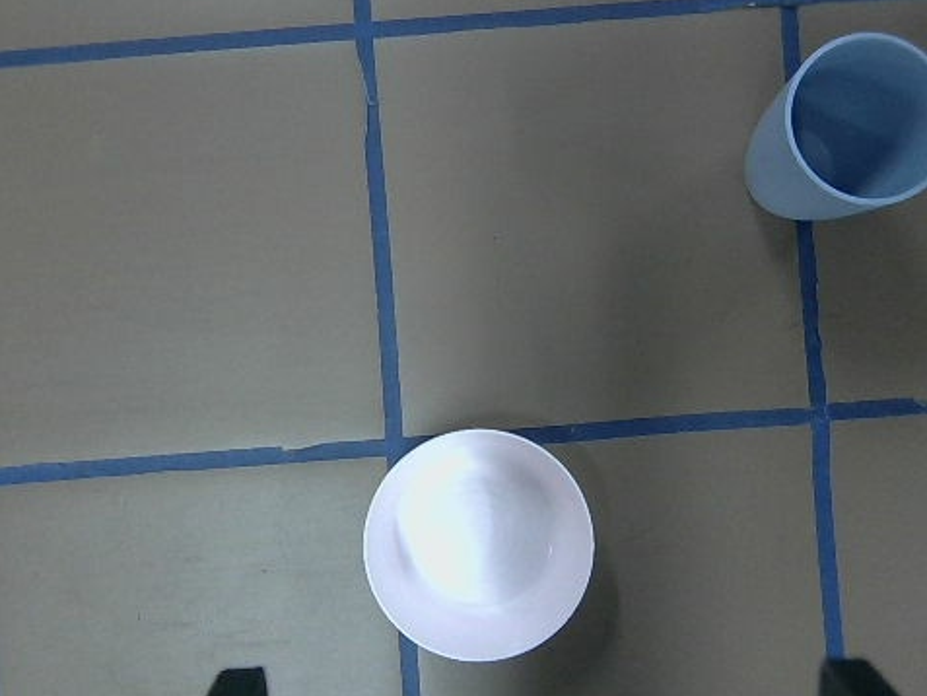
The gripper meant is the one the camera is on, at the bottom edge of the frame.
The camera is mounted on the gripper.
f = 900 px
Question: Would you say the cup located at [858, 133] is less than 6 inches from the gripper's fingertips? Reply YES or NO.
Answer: NO

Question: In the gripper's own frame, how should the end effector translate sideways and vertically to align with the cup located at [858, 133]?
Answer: right by 7.5 inches, up by 5.5 inches

